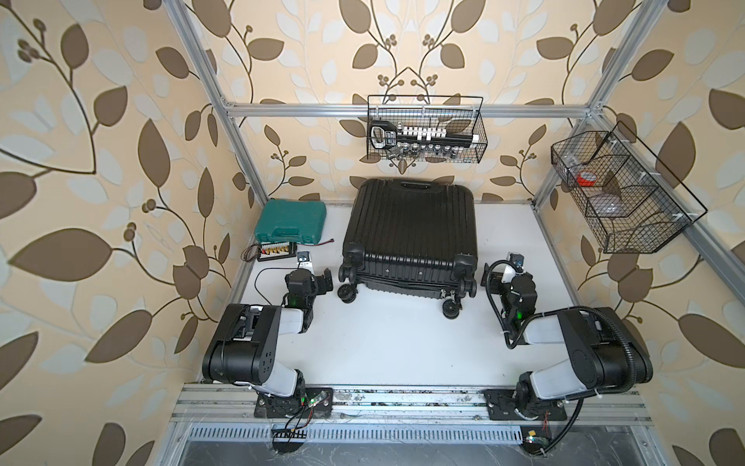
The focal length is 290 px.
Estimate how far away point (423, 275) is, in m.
0.823
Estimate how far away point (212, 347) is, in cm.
46.1
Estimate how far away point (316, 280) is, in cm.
87.0
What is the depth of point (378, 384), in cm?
79.4
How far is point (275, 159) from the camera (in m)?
1.112
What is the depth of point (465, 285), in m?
0.784
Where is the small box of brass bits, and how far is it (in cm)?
(268, 251), 105.7 cm
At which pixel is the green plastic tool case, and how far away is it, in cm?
(278, 221), 113.4 cm
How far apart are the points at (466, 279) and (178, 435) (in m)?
0.834
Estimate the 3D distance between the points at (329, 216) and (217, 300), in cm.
50.4
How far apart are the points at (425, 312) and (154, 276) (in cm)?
73.9
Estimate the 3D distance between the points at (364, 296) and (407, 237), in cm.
26.6
